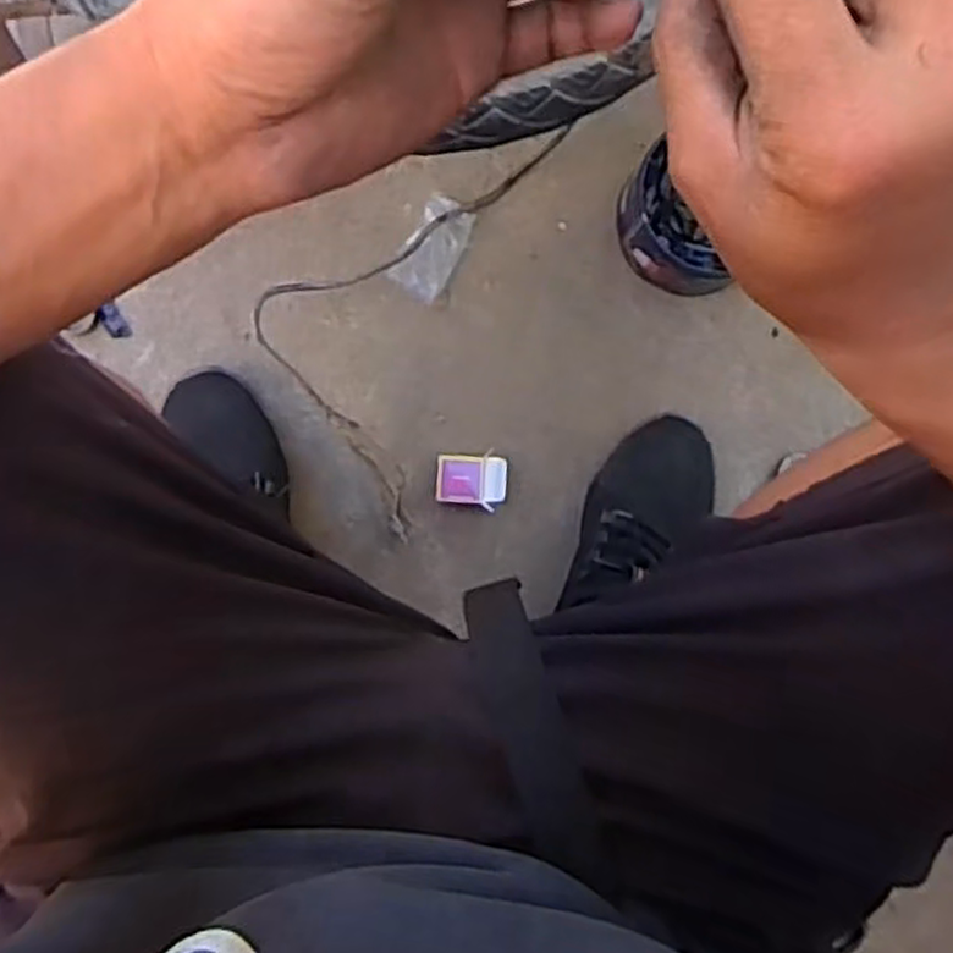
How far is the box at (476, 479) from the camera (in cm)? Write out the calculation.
Edge pixels: (435, 483), (508, 483)
Actual span: about 6.2 cm
Span in the image = 508 - 435 = 73 px
Focal length: about 930 px
Depth = focal length * actual span / span in the image = 930 * 6.2 / 73 = 79.0 cm
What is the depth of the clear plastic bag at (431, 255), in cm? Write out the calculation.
Edge pixels: (457, 202), (408, 293)
Actual span: about 8.6 cm
Span in the image = sqrt((457 - 408)^2 + (293 - 202)^2) = 103 px
Depth = focal length * actual span / span in the image = 930 * 8.6 / 103 = 77.7 cm
